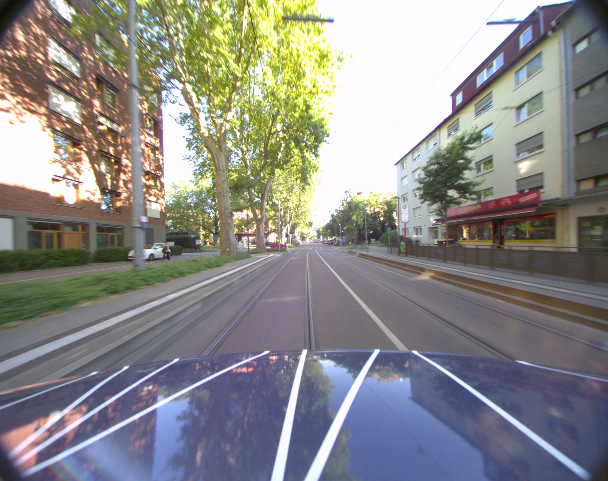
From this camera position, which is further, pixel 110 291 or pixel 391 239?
pixel 391 239

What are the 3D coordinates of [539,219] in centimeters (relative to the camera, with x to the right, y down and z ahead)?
(1650, -168, 1503)

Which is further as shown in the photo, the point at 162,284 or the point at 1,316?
the point at 162,284

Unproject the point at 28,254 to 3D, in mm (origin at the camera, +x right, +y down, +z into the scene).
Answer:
(-14622, 641, 11298)

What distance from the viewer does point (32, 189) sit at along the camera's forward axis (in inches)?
508

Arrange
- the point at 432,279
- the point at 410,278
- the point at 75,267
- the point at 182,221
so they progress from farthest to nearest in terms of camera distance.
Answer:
the point at 182,221 > the point at 75,267 > the point at 410,278 > the point at 432,279

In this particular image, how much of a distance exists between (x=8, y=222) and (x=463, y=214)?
1325 inches

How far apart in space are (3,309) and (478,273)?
1242cm

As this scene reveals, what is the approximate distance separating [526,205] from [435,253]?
30.1 feet

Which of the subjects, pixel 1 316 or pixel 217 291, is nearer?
pixel 1 316

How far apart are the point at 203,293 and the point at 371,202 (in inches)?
2245

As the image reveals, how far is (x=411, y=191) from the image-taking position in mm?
32975

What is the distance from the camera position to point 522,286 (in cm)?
588

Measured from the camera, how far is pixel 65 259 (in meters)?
12.9

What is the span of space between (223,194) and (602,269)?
16.3m

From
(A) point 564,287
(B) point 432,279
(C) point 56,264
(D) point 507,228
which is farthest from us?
(D) point 507,228

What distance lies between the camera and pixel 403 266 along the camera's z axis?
10621 mm

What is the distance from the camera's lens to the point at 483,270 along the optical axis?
907cm

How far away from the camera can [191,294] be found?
5586 millimetres

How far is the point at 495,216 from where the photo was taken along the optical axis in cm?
1730

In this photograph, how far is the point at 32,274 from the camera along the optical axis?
35.9ft

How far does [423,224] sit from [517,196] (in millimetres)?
13940

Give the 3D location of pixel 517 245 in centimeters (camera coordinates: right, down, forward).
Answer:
(1658, 23, 1668)
